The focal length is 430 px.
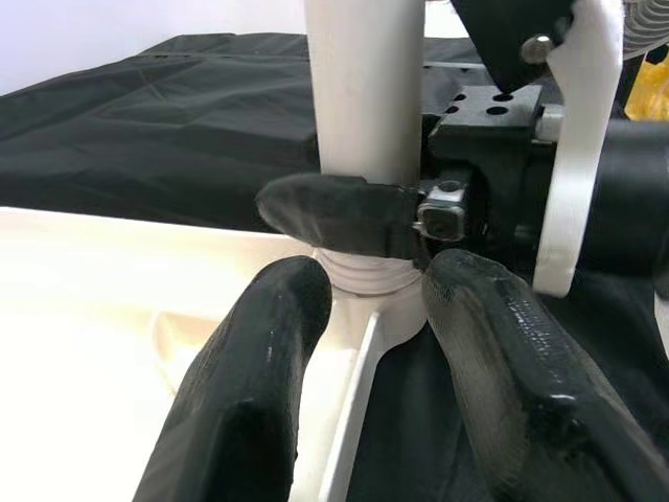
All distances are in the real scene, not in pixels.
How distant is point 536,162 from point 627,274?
0.137 ft

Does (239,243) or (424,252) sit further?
(239,243)

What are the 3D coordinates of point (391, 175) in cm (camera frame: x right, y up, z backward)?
(1.6, 2.3, -12.6)

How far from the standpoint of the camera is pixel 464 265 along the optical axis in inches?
3.42

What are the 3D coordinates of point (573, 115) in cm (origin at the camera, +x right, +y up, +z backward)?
(5.0, 2.9, -8.9)

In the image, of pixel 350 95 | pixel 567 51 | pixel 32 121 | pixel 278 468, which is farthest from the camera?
pixel 32 121

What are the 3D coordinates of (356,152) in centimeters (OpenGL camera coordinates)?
(0.5, 2.9, -12.3)

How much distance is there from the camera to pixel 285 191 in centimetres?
13.0

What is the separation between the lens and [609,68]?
0.271ft

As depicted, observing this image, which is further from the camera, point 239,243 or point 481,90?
point 239,243

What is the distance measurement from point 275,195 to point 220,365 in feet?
0.259

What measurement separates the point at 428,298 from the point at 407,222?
0.024 meters

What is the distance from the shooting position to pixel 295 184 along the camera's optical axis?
12.8 centimetres

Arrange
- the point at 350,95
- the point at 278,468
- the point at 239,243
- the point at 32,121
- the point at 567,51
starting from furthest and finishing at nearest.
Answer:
the point at 32,121, the point at 239,243, the point at 350,95, the point at 567,51, the point at 278,468

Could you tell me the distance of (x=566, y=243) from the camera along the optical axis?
0.099 m

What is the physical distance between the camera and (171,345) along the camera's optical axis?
0.185 m

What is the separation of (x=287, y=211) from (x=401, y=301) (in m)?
0.061

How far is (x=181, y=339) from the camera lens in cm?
18.7

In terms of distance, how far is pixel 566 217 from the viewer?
0.096 meters

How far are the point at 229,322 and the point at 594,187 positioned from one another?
88 millimetres

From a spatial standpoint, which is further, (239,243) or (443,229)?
(239,243)

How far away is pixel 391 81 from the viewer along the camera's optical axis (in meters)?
0.114
